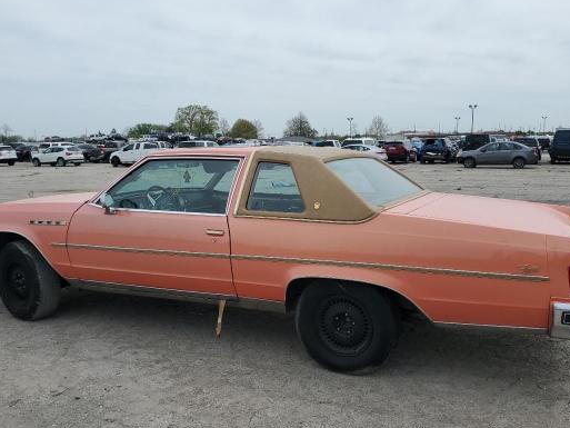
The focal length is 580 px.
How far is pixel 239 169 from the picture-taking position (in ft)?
13.9

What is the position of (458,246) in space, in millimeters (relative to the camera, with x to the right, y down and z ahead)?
(1026, 191, 3405)

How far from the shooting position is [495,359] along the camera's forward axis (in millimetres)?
4075

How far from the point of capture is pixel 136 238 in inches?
173

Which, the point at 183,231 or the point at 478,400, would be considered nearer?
the point at 478,400

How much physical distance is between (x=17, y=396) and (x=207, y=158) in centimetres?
211

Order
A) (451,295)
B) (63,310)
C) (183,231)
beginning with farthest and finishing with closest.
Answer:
(63,310) → (183,231) → (451,295)

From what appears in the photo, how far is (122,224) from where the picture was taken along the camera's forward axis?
448cm

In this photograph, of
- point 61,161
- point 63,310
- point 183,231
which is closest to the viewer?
point 183,231

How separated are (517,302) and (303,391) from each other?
1396mm

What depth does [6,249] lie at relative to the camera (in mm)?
5028

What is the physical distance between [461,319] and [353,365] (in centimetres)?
77

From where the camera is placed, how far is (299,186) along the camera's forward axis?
3945 millimetres

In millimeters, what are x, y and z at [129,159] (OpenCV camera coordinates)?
(-9947, -3471, 36900)

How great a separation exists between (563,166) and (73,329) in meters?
30.9

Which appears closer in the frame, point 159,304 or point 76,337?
point 76,337

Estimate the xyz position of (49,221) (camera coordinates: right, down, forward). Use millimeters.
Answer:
(-1974, 66, 4815)

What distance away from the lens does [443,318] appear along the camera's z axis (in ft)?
11.5

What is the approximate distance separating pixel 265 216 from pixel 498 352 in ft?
6.53

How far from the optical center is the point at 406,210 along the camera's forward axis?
3836 mm

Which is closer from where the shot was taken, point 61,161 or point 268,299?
point 268,299

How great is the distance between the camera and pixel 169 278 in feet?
14.1

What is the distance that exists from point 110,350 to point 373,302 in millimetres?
2073
